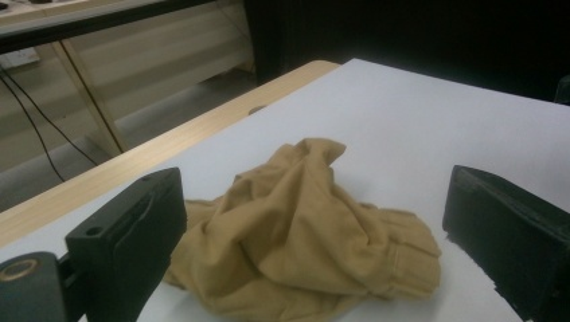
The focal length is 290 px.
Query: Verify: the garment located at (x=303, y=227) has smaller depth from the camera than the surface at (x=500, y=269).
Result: No
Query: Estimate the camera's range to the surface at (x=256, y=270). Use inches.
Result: 9 inches
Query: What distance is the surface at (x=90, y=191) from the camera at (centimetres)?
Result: 37 centimetres
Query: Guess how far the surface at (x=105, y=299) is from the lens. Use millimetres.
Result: 62 millimetres
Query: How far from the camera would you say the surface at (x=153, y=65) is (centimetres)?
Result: 137 centimetres
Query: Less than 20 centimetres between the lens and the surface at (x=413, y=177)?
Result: No
